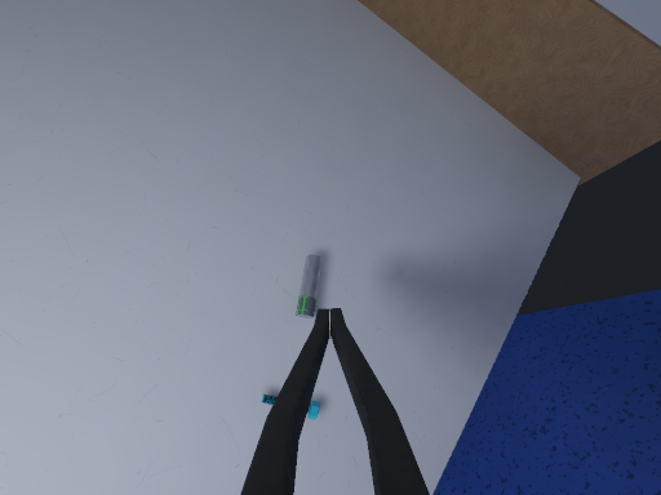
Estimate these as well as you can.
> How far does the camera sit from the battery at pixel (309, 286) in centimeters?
Around 26.5 cm.
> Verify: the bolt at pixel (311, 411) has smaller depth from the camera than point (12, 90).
Yes.
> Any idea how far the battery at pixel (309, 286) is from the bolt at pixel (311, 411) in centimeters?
Around 11.1 cm.
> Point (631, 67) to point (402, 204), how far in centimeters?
Around 40.0 cm.
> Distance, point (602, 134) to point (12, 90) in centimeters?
Around 84.1 cm.
